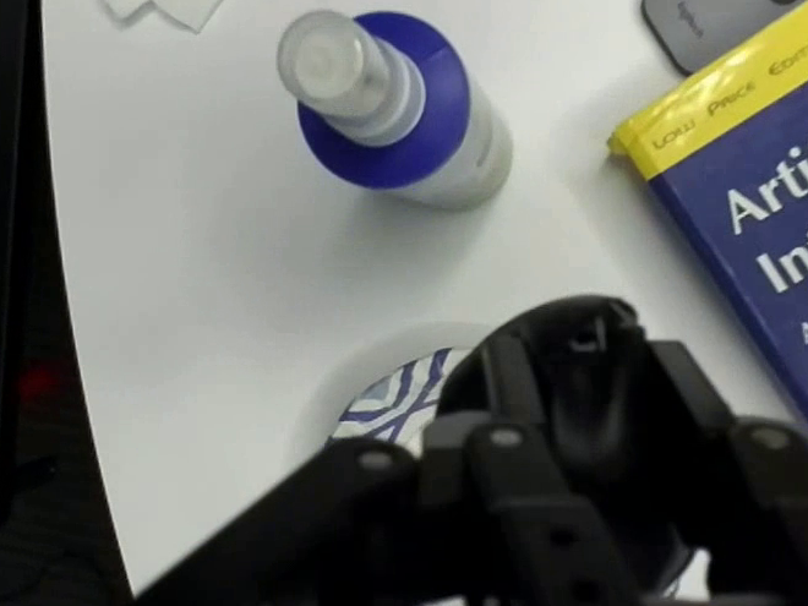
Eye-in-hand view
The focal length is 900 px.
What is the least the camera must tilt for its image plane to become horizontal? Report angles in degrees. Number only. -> 12
